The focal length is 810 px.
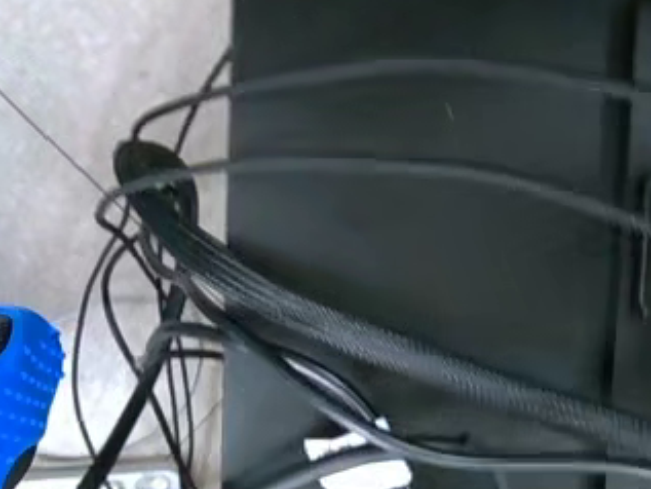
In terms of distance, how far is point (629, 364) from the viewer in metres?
0.333

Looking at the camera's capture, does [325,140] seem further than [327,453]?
Yes

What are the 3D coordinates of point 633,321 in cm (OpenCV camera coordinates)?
(12.7, 3.2, 33.3)

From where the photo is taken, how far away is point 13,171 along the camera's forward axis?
2.667 feet

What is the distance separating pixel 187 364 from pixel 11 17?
385 mm

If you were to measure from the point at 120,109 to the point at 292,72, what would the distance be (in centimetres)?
54.7

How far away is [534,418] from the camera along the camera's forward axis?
29.3 centimetres

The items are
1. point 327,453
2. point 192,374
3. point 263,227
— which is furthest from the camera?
point 192,374

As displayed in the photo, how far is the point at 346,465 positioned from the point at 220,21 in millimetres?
626

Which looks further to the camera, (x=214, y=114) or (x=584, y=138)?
(x=214, y=114)

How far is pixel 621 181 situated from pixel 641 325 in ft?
0.196

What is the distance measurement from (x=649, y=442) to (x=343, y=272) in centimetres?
13.2

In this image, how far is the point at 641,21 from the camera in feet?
1.075

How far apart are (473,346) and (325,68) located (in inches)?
5.05

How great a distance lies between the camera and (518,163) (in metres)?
0.338

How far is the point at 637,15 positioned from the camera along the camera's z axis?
1.077ft

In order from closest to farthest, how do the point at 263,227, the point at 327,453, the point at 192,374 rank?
the point at 327,453 → the point at 263,227 → the point at 192,374

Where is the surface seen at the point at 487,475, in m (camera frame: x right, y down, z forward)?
(0.068, 0.097, 0.333)

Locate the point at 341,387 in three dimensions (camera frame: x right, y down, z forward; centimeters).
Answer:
(0.6, 5.5, 30.7)

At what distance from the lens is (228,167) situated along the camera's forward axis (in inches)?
12.29

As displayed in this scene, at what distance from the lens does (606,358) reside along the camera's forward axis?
1.115ft

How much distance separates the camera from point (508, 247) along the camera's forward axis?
337 mm
